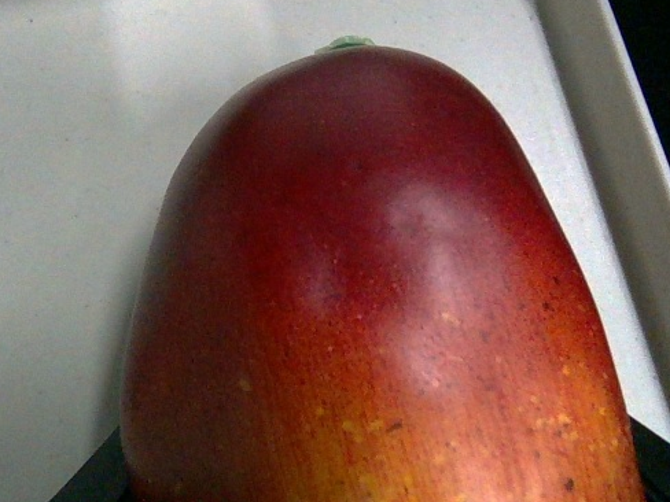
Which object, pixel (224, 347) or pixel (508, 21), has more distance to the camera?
Pixel (508, 21)
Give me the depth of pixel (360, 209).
6.2 cm
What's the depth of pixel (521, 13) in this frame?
12.1 cm
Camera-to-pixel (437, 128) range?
6.8 cm
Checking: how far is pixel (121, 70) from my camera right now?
11.5 cm
